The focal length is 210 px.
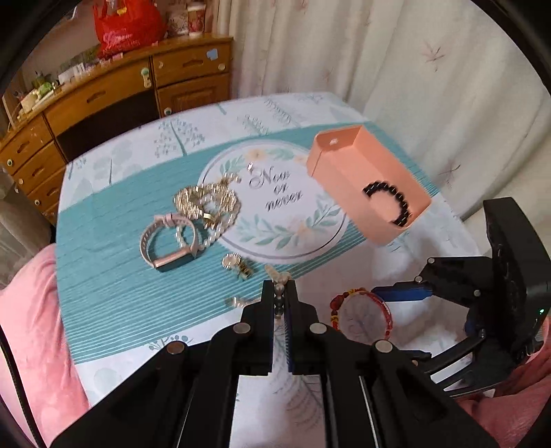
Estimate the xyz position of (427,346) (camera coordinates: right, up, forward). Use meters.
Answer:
(0.201, -0.147, 0.193)

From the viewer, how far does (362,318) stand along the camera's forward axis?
20.6cm

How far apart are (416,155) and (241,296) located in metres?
0.46

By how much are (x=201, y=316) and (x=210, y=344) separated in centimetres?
13.1

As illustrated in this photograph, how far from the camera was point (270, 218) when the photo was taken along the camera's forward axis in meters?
0.25

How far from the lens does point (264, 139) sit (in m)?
0.32

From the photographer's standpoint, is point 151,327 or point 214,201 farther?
point 214,201

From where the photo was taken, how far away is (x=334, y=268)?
0.757 ft

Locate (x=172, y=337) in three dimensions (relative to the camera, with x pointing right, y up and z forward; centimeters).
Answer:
(-9.9, -10.1, 17.1)

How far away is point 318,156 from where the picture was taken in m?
0.26

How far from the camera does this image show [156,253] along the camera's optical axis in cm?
20.8

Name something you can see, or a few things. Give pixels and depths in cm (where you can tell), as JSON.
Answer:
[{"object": "wooden dresser", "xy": [103, 103]}, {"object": "pink watch", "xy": [169, 241], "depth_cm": 21.7}, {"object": "small brooch", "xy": [236, 264], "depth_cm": 21.4}]

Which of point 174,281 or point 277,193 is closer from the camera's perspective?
point 174,281

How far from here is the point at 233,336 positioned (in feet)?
0.25

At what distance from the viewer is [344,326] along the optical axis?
0.653ft

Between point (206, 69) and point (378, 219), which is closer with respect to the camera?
point (378, 219)

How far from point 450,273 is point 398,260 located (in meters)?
0.10

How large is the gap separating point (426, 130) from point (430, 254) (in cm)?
26.6
